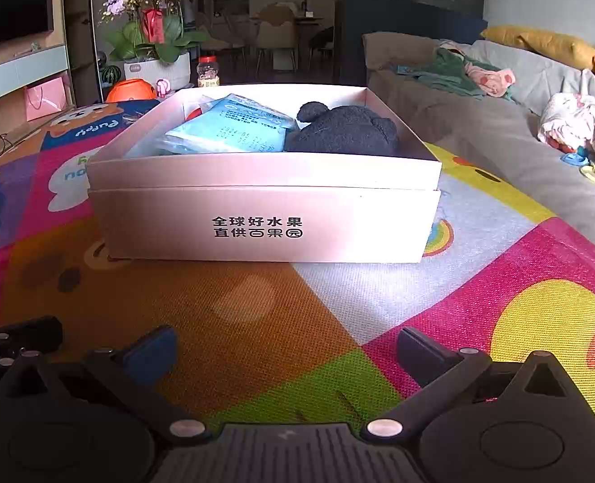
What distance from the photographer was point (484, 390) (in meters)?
0.076

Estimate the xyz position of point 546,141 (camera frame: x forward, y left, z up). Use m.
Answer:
(0.766, -0.747, 0.304)

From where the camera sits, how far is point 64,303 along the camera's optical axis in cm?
16.2

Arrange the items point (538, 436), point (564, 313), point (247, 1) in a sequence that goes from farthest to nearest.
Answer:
point (247, 1)
point (564, 313)
point (538, 436)

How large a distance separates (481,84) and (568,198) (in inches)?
36.62

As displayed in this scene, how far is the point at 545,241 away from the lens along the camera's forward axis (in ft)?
0.686

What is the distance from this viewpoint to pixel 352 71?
185.8 centimetres

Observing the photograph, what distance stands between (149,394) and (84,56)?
119.00 inches

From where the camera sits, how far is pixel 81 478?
0.034 m

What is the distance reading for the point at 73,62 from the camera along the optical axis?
6.316 ft

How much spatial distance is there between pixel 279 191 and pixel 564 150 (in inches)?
37.93

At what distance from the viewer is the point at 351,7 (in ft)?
5.319

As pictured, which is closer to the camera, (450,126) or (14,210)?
(14,210)

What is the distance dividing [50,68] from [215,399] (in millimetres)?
2572

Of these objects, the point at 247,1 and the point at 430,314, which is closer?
the point at 430,314

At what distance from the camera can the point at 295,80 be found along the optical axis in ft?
10.890

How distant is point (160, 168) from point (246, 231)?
57mm

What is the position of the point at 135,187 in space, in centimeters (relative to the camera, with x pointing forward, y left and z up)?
(16.5, 8.7, 3.0)

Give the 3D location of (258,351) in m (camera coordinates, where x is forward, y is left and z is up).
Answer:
(0.148, 0.018, -0.051)

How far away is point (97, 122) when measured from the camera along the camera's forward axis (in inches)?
15.88

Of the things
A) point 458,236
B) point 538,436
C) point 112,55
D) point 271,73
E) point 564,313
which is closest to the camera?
point 538,436

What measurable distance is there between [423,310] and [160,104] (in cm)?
26.3

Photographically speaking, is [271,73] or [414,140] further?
[271,73]
